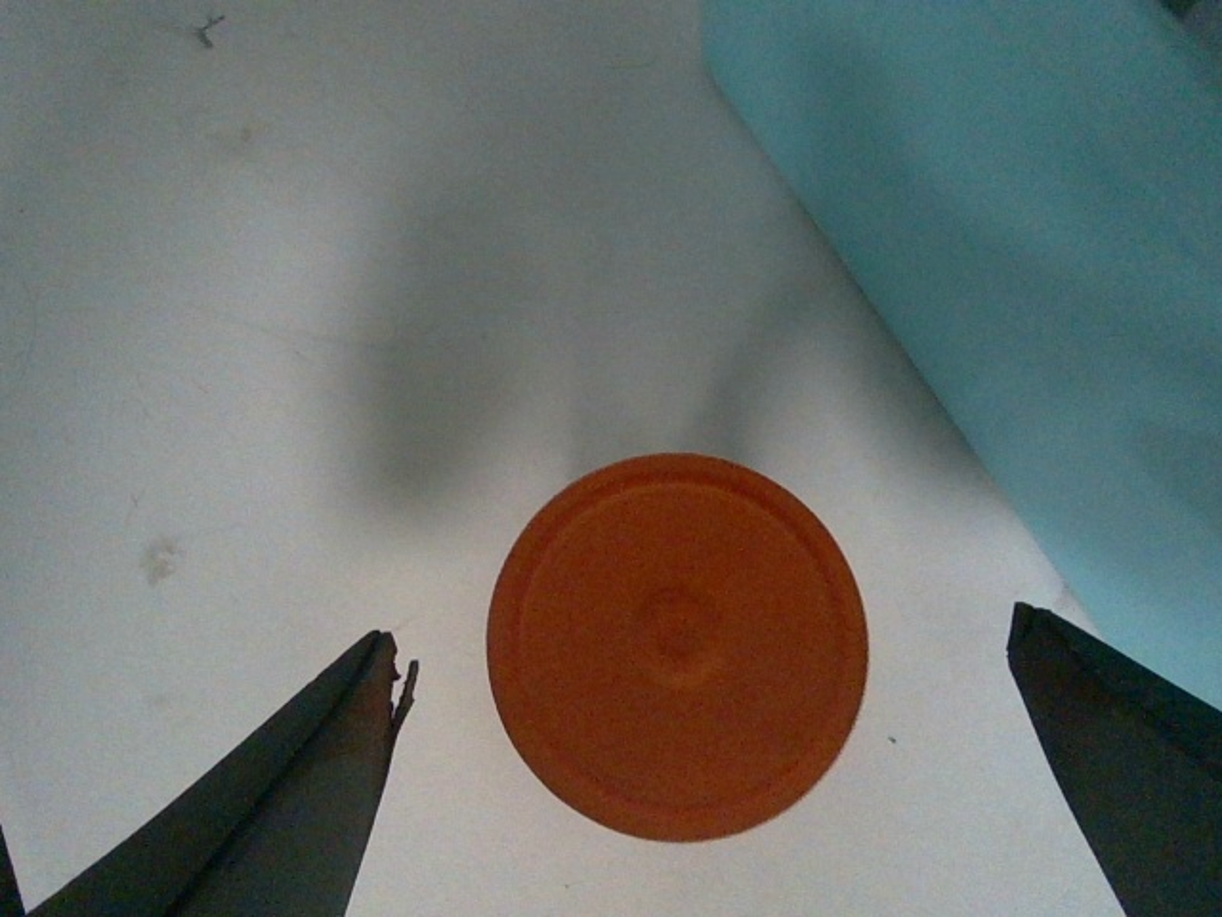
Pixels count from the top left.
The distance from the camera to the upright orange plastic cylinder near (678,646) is 9.3 centimetres.
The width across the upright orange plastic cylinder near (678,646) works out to 4.7 centimetres.
